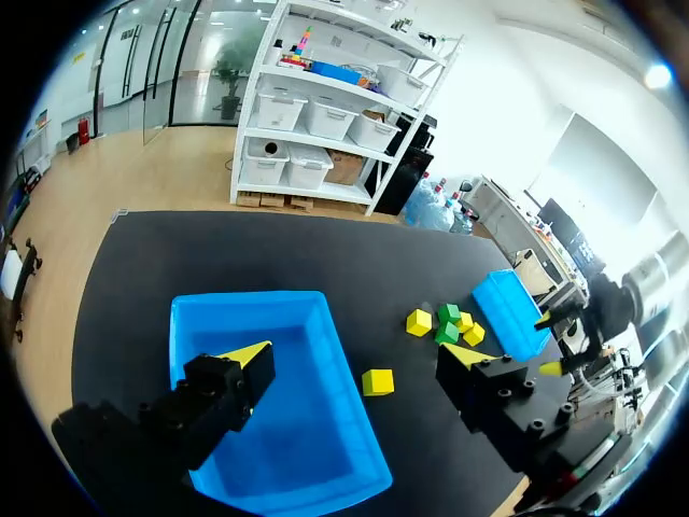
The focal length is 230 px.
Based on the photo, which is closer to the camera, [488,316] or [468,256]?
[488,316]

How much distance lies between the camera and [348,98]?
4.732 feet

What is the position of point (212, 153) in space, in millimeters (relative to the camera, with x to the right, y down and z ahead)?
(-1372, -1057, 1682)

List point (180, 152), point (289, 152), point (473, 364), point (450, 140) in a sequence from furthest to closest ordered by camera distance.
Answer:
1. point (450, 140)
2. point (180, 152)
3. point (289, 152)
4. point (473, 364)

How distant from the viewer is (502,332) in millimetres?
416

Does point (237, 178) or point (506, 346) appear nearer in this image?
point (506, 346)

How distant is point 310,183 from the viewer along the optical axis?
1.502 metres

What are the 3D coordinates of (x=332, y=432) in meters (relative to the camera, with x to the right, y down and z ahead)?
(-0.026, 0.195, 0.207)

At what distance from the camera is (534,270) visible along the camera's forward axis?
1.625 metres

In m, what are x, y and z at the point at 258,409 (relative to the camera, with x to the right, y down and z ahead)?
(-0.105, 0.161, 0.194)

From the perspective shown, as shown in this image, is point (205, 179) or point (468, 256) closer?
point (468, 256)

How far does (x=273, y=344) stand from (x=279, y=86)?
5.760 ft

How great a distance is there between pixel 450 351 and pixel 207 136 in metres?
2.906

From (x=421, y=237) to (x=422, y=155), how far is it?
135.9 centimetres

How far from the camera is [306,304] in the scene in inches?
9.79

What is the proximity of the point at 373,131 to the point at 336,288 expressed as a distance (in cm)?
134.2

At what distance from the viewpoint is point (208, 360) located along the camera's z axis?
7.3cm

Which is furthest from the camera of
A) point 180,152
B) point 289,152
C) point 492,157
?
point 492,157

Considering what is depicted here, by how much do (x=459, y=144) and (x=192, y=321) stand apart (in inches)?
111.55

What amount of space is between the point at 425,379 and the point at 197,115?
136.33 inches

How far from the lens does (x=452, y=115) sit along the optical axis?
1891 mm

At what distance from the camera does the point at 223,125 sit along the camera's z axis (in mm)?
2224

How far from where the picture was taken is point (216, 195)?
136.3cm
